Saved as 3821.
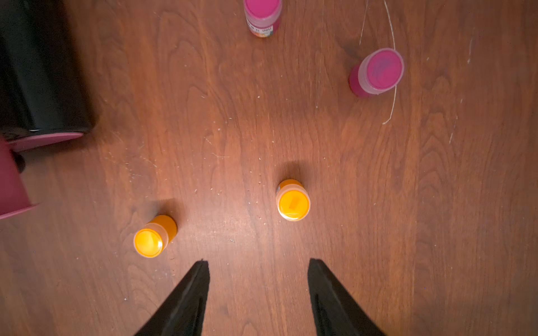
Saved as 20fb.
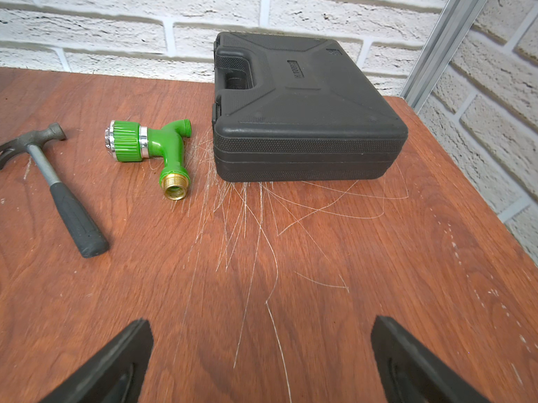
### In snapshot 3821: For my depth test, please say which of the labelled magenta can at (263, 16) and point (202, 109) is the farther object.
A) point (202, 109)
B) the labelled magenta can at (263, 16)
A)

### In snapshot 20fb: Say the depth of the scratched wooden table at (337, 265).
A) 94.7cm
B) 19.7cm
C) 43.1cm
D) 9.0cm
B)

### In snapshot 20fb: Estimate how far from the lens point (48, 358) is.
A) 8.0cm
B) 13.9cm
B)

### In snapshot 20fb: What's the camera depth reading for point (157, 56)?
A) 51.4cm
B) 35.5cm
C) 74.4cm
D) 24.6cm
B)

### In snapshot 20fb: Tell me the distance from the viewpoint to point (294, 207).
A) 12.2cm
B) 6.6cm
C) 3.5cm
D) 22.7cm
D)

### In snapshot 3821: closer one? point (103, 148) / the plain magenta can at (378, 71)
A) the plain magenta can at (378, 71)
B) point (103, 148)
A)

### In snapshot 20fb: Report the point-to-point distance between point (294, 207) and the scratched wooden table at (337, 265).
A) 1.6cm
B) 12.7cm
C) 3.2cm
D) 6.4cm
D)

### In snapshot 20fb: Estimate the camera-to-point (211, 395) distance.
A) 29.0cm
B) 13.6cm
B)

